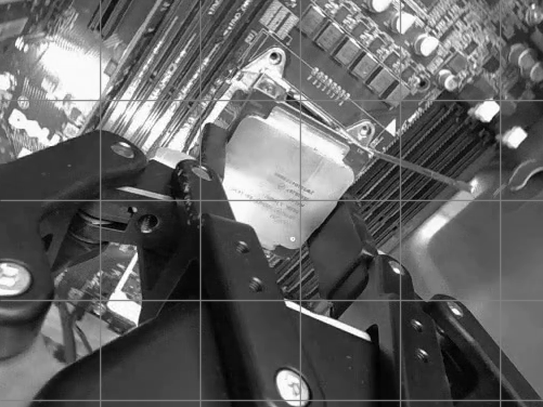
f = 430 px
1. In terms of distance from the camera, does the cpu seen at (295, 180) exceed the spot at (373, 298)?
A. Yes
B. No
A
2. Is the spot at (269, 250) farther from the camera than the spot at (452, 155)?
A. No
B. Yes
A
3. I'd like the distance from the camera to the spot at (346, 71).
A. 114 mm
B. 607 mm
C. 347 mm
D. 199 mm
D
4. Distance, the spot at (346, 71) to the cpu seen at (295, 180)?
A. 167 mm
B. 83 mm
B
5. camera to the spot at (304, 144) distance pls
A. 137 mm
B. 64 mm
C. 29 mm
A
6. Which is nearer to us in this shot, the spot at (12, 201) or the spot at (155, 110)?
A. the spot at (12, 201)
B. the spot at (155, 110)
A
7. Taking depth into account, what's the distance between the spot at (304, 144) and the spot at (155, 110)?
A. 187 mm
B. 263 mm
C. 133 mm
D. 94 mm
D
